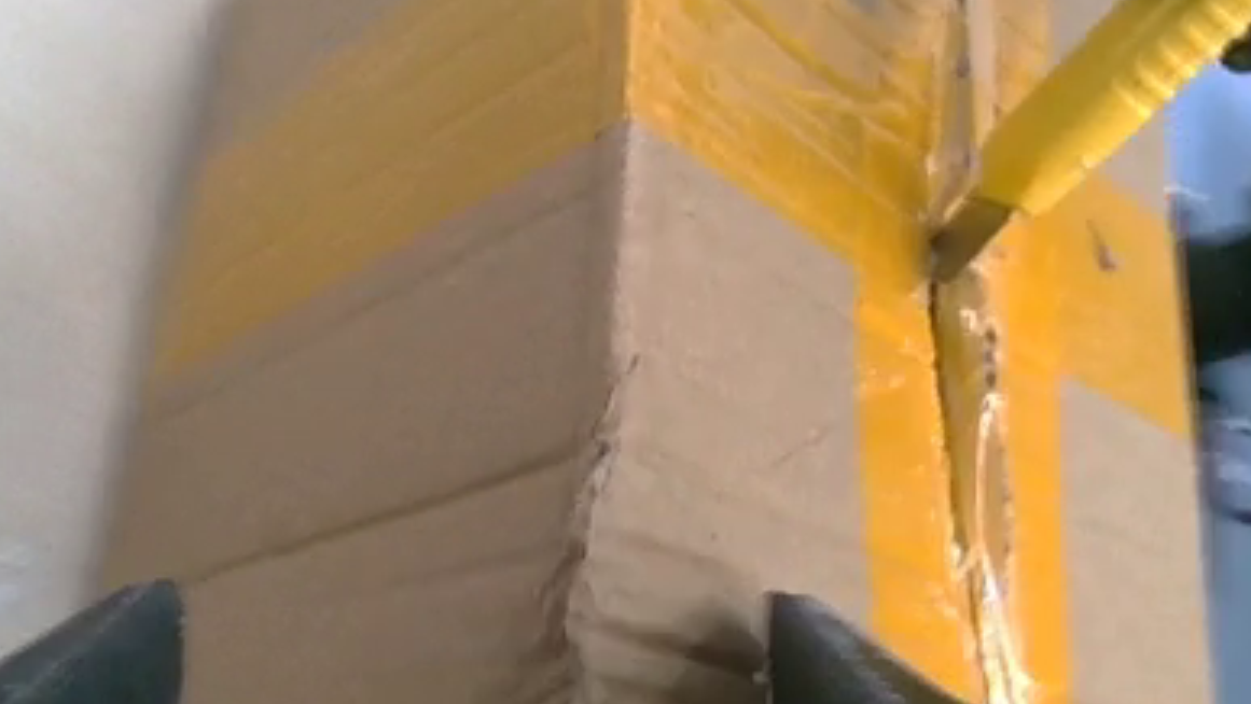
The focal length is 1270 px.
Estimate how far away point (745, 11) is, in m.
0.19
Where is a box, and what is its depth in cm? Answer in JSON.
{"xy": [622, 46], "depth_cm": 17.2}
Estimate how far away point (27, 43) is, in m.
0.31
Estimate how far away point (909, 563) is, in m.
0.18
